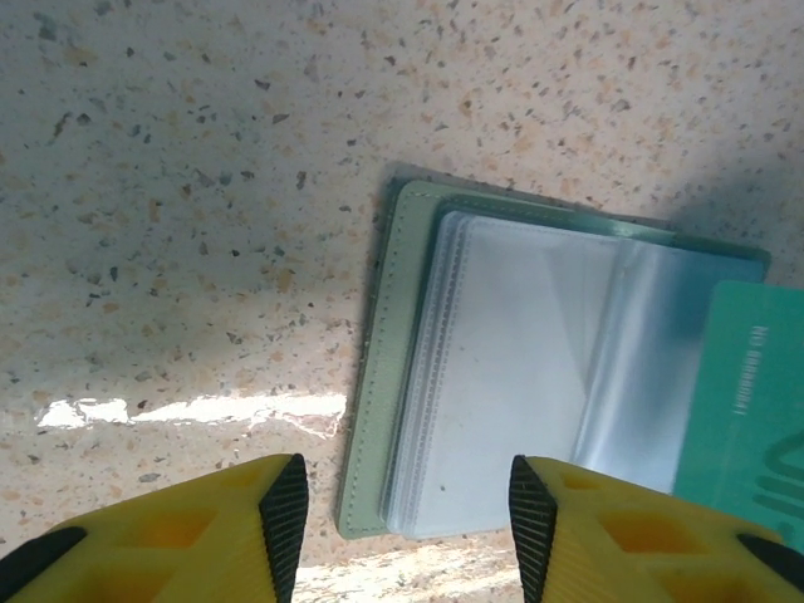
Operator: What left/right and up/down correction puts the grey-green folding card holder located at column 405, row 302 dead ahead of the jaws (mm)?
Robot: Left: 1 mm, then up: 12 mm.
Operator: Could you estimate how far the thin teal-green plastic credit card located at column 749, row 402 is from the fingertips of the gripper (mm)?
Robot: 109 mm.
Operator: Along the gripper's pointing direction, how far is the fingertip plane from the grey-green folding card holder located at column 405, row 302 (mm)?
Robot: 52 mm.
